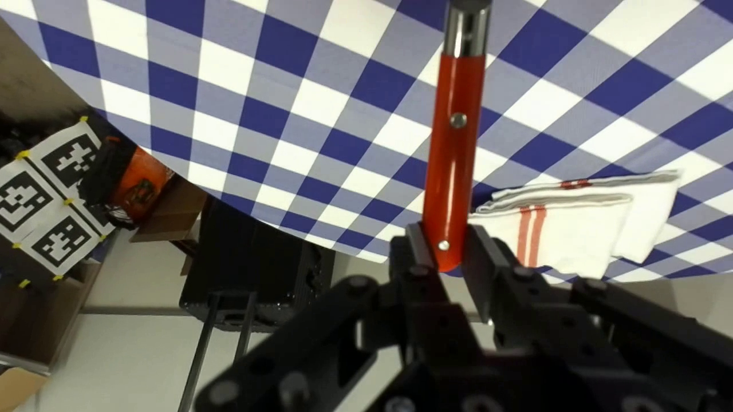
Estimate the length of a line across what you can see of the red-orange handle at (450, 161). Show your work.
Real size ≈ 1.6 cm
Opposite edges: (428, 159), (473, 164)
Size in pixels = sqrt((473 - 428)^2 + (164 - 159)^2) = 45 px
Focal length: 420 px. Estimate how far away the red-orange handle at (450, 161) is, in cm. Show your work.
Distance from the camera = focal length * real size / size in pixels = 420 * 1.6 / 45 = 14.9 cm
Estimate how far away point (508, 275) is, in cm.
12.9
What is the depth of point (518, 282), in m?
0.125
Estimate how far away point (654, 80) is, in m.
0.298
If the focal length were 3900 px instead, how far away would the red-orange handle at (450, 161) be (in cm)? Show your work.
Distance from the camera = focal length * real size / size in pixels = 3900 * 1.6 / 45 = 138.7 cm
